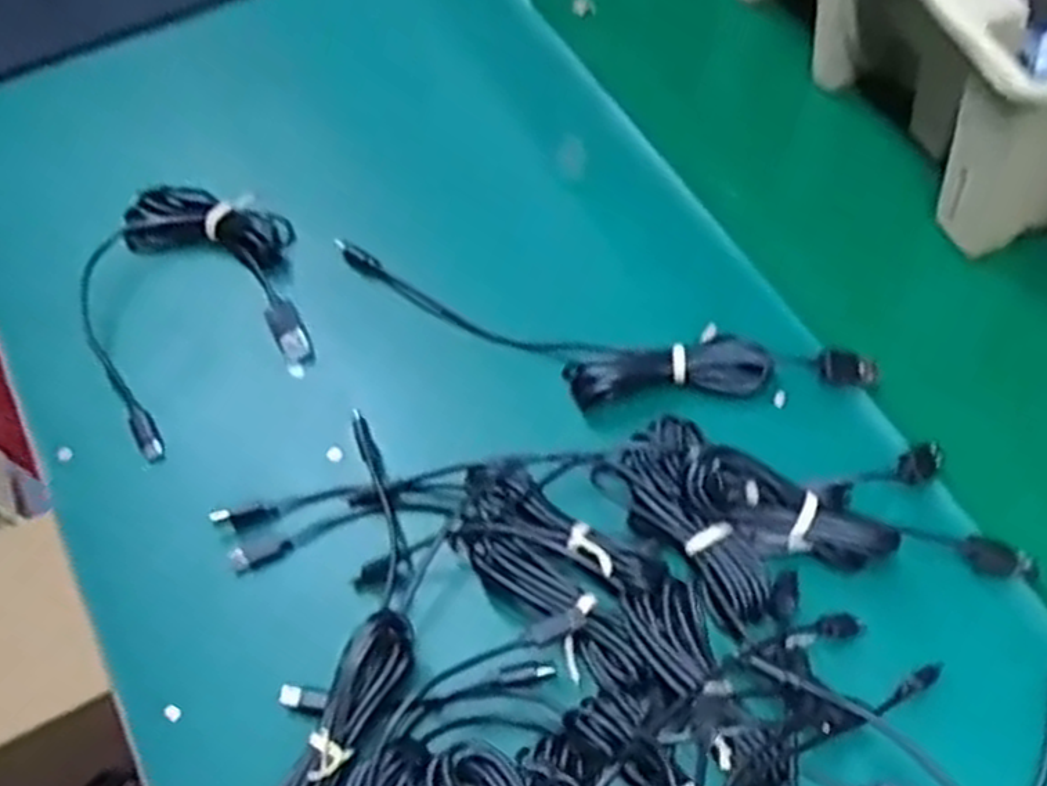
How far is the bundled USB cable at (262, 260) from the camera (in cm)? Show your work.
Edges: (159, 185), (157, 463)
Real size: about 13.3 cm
Size in pixels = sqrt((159 - 157)^2 + (463 - 185)^2) = 278 px
Focal length: about 1040 px
Distance from the camera = focal length * real size / size in pixels = 1040 * 13.3 / 278 = 49.8 cm
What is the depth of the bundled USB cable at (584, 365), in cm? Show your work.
Edges: (343, 259), (877, 376)
Real size: about 25.3 cm
Size in pixels = sqrt((877 - 343)^2 + (376 - 259)^2) = 547 px
Distance from the camera = focal length * real size / size in pixels = 1040 * 25.3 / 547 = 48.1 cm
